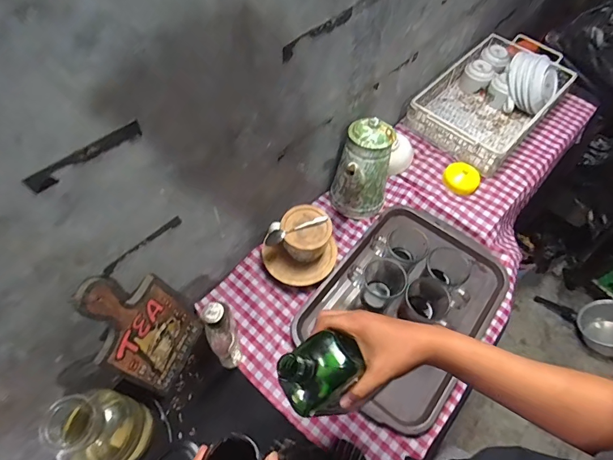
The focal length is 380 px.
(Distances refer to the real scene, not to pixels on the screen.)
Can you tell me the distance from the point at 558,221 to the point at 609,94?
0.506 meters

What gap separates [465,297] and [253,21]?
55.0 cm

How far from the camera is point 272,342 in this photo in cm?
73.2

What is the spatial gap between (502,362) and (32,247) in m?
0.515

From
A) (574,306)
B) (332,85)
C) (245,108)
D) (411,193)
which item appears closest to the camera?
(245,108)

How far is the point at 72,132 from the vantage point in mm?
358

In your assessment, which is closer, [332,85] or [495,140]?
[332,85]

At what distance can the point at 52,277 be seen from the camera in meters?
0.443

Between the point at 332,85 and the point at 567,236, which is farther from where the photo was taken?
the point at 567,236

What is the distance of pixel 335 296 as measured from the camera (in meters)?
0.797

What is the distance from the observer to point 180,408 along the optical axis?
2.179 feet

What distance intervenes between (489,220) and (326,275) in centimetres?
39.2

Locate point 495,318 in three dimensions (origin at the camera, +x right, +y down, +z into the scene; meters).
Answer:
(0.386, 0.180, 0.775)

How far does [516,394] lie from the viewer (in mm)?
402

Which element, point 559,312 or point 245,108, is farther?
point 559,312

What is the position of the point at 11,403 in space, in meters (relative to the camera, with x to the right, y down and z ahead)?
(-0.421, 0.246, 0.541)

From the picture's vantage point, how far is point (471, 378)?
0.421 meters

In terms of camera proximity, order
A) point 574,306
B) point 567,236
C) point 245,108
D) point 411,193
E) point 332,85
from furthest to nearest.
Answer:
point 574,306, point 567,236, point 411,193, point 332,85, point 245,108

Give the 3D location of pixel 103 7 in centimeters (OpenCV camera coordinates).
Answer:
(-16.6, -18.3, 31.1)

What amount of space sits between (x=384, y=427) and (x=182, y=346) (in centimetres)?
38.4

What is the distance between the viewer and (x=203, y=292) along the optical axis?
757 millimetres

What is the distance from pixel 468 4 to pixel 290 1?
676mm

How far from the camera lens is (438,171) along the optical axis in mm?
927
